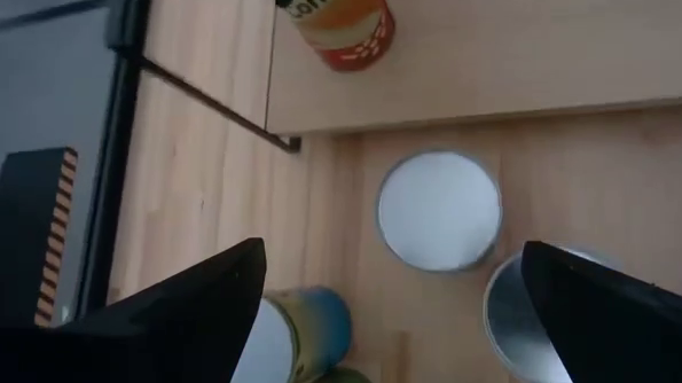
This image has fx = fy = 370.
How far off is the corn can at pixel x=342, y=20 from the fingertips in each gripper direction? -> 1.1 in left / 3.1 in up / 5.9 in forward
Are my finger tips less than 1.6 in off from the white-topped can at pixel x=439, y=210? (Y/N) -> N
